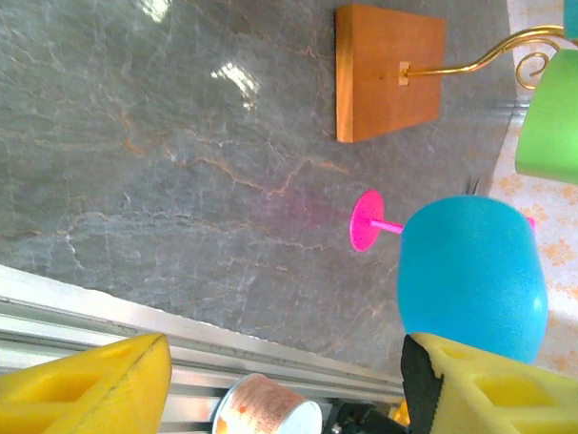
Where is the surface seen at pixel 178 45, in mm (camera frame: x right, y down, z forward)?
(-69, -107, 229)

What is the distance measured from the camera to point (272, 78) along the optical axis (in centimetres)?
29.5

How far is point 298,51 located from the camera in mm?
310

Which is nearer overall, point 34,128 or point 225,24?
point 34,128

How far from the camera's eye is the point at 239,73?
10.59 inches

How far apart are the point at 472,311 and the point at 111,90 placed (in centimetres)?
22.4

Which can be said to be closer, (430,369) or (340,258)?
(430,369)

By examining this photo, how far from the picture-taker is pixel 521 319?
17.7 cm

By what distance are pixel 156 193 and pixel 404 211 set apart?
387mm

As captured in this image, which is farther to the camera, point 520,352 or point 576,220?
point 576,220

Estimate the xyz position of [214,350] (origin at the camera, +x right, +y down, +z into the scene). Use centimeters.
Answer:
(-6.2, 11.1, 31.1)

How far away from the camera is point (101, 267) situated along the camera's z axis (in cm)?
22.1

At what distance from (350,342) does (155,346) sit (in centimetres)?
44.4

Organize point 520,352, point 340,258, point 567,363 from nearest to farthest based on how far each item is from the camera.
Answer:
point 520,352, point 340,258, point 567,363

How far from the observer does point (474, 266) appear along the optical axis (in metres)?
0.20

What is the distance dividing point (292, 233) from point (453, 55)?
0.41 meters

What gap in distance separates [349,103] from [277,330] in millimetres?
228

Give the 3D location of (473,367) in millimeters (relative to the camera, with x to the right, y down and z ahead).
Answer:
(35, 29, 72)

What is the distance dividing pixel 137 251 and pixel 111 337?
5.8cm

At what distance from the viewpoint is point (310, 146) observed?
0.35m

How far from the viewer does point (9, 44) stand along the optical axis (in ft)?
0.55

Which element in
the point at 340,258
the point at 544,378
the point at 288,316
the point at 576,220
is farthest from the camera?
the point at 576,220

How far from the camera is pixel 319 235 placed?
1.272 feet
